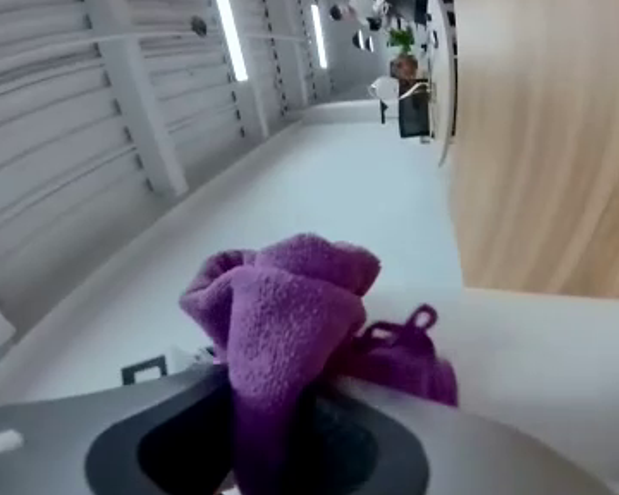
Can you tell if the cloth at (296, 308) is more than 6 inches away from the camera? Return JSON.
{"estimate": false}
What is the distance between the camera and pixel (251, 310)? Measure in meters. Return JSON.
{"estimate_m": 0.080}
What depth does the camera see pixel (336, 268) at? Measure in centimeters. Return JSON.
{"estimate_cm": 9.5}
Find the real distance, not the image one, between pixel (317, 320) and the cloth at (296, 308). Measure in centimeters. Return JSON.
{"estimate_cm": 0.8}
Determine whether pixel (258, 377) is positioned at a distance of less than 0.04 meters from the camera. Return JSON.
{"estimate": false}
